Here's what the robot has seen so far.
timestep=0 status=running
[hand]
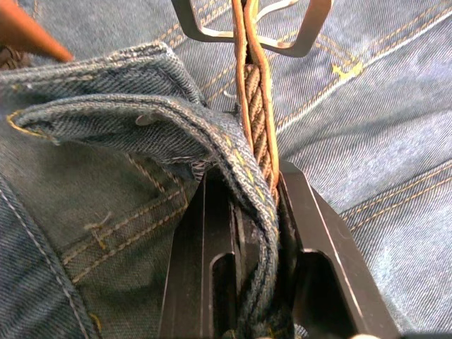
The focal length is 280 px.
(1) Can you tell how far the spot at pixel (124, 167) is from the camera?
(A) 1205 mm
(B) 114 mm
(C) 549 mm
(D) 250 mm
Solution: (B) 114 mm
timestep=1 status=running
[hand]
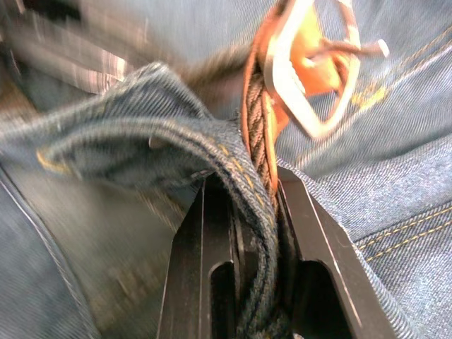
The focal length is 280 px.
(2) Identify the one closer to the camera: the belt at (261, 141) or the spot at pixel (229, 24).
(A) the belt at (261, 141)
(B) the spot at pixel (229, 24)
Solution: (A) the belt at (261, 141)
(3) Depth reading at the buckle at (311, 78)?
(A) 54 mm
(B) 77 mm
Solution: (B) 77 mm
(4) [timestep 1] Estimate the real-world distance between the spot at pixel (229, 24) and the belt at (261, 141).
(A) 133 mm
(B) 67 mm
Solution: (A) 133 mm
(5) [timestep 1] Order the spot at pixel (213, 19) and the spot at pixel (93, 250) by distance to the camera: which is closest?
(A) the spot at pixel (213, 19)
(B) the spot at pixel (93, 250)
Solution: (B) the spot at pixel (93, 250)
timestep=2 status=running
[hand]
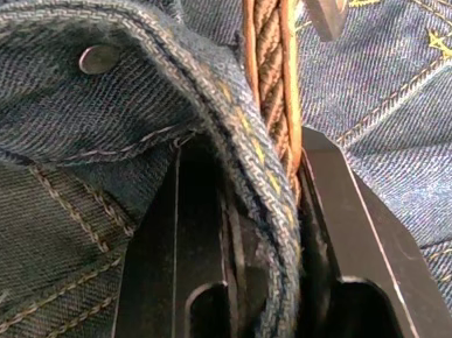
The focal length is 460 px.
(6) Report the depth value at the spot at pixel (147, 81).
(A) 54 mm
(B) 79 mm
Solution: (B) 79 mm
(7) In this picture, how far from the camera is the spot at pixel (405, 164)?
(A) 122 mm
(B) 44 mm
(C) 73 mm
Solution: (A) 122 mm
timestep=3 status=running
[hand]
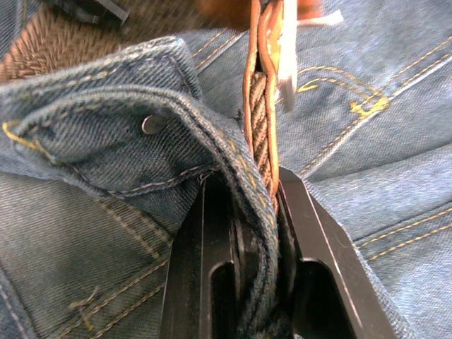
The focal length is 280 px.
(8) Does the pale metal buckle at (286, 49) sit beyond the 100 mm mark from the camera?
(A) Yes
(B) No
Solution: (B) No
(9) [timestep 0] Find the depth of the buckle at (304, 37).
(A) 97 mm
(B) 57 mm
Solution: (A) 97 mm
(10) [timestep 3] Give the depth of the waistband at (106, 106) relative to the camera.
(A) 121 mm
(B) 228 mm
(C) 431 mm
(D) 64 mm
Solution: (D) 64 mm
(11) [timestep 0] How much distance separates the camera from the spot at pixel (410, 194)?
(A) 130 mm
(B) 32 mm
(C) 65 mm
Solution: (A) 130 mm
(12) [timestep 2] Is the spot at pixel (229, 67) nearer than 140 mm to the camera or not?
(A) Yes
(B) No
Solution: (A) Yes
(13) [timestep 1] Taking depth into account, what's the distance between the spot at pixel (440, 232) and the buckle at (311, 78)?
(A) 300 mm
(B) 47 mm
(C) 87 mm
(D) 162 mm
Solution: (C) 87 mm
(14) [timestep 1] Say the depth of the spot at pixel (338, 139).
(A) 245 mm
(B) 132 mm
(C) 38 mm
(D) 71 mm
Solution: (B) 132 mm
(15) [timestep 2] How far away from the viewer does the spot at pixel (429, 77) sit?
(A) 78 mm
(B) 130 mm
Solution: (B) 130 mm
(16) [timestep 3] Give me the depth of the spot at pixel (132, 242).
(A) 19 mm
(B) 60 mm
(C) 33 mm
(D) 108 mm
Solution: (D) 108 mm
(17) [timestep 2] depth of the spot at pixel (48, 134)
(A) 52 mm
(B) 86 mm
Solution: (B) 86 mm
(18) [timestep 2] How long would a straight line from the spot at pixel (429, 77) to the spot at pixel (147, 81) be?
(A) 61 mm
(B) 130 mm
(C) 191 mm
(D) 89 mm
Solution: (D) 89 mm
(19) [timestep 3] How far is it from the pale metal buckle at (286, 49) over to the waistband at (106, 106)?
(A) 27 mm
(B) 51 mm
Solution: (B) 51 mm
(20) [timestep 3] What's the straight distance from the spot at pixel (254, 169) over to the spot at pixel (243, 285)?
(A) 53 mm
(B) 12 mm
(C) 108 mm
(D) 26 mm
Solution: (D) 26 mm
